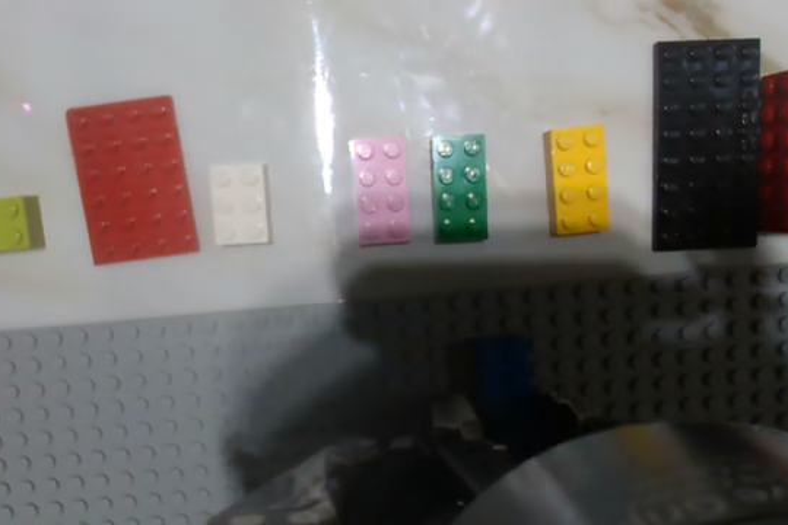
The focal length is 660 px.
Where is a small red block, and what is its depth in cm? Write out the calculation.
Location: (124, 131)
Endpoints: (118, 102), (146, 257)
Apparent span = sqrt((146 - 118)^2 + (257 - 102)^2) = 158 px
True span ≈ 4.7 cm
Distance from the camera = focal length * true span / apparent span = 660 * 4.7 / 158 = 19.6 cm
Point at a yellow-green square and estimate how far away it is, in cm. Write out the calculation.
Location: (8, 218)
Endpoints: (5, 199), (9, 250)
Apparent span = sqrt((9 - 5)^2 + (250 - 199)^2) = 51 px
True span ≈ 1.5 cm
Distance from the camera = focal length * true span / apparent span = 660 * 1.5 / 51 = 19.4 cm
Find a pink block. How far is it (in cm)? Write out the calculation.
Location: (377, 153)
Endpoints: (376, 139), (384, 244)
Apparent span = sqrt((384 - 376)^2 + (244 - 139)^2) = 105 px
True span ≈ 3.1 cm
Distance from the camera = focal length * true span / apparent span = 660 * 3.1 / 105 = 19.5 cm
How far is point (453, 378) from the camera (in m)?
0.211
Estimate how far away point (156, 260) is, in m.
0.205
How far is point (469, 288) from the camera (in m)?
0.209
